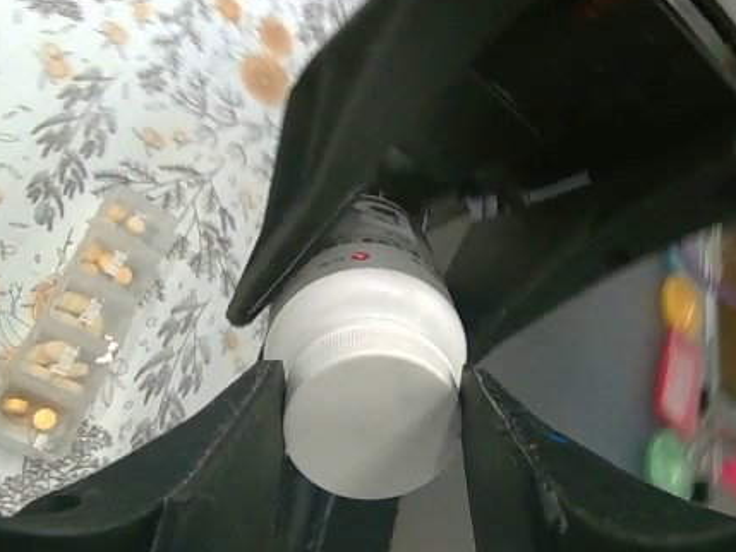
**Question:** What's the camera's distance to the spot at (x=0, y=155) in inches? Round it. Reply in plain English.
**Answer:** The distance from the camera to the spot at (x=0, y=155) is 14 in.

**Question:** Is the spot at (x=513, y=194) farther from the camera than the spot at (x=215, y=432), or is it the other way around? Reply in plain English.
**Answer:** Of the two, the spot at (x=513, y=194) and the spot at (x=215, y=432), the farther is the spot at (x=513, y=194).

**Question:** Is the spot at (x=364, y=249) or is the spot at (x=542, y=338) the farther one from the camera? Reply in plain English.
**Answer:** Measured from the camera, the farther of the spot at (x=364, y=249) and the spot at (x=542, y=338) is the spot at (x=542, y=338).

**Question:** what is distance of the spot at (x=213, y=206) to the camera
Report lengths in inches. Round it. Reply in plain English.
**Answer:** The spot at (x=213, y=206) is at a depth of 17 in.

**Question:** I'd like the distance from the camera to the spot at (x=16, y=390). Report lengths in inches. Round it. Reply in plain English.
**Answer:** The spot at (x=16, y=390) sits 12 in from the camera.

